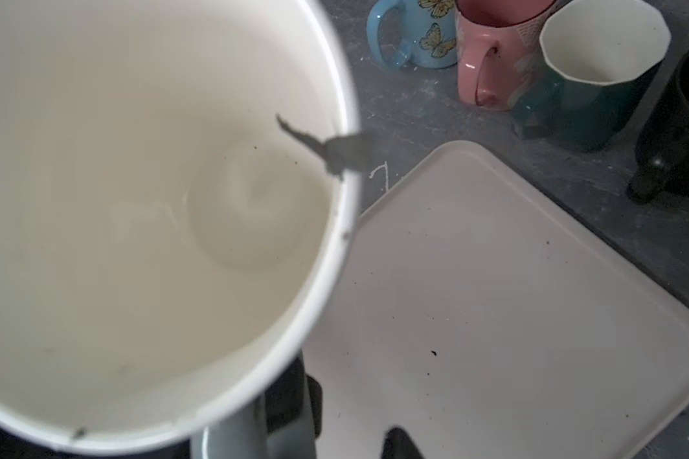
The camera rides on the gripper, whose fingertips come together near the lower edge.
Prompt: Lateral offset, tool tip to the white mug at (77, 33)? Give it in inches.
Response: Left by 1.6 inches

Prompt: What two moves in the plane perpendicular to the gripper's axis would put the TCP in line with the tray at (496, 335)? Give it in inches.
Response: Right by 6.8 inches, down by 7.1 inches

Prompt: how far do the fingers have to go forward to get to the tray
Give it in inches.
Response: Approximately 8.6 inches

